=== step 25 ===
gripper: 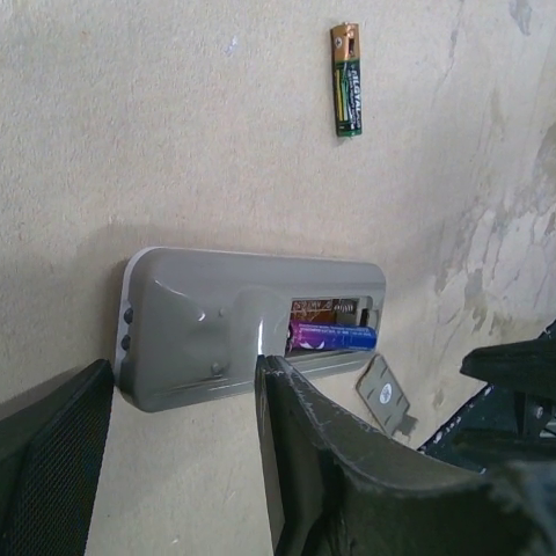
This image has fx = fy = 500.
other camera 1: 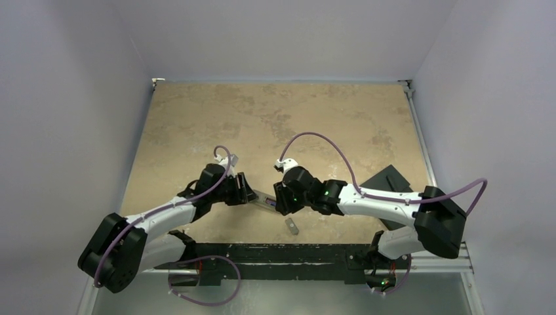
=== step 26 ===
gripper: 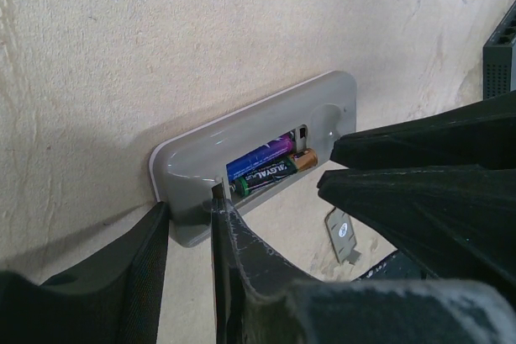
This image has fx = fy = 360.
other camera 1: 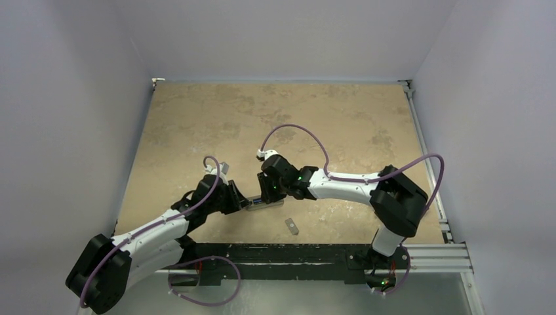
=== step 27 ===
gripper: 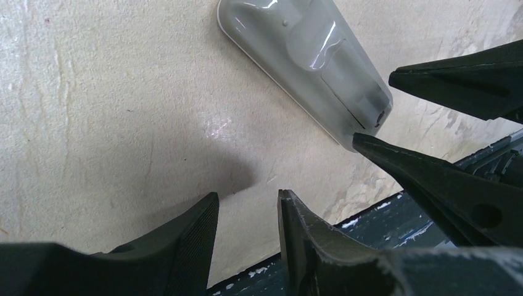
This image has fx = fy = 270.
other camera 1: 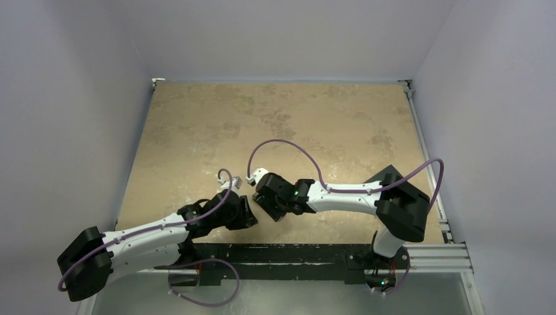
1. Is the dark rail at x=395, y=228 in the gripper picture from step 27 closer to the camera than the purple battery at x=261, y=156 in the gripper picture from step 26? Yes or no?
No
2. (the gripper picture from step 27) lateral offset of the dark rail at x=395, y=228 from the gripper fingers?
5.7 inches to the right
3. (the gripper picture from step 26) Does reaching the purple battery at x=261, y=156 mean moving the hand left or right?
Right
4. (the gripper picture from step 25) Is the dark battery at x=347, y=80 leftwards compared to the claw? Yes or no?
No
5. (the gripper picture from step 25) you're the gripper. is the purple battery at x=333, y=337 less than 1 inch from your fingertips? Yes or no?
No
